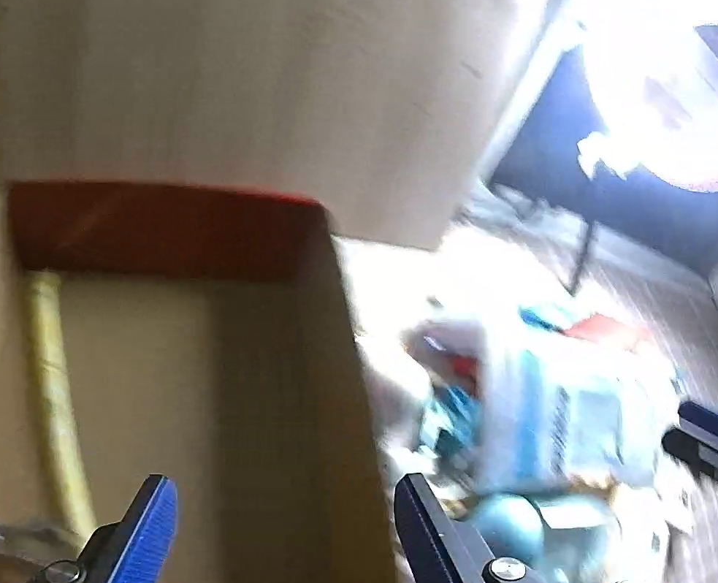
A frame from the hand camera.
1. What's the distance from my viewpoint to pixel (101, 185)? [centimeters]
27.7 cm
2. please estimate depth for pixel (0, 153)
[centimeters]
30.2 cm
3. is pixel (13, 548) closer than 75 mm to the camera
Nope
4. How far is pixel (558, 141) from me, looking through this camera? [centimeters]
57.6 cm
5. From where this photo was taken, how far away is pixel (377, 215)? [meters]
0.457 m
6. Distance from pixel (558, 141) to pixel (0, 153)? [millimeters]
671 mm
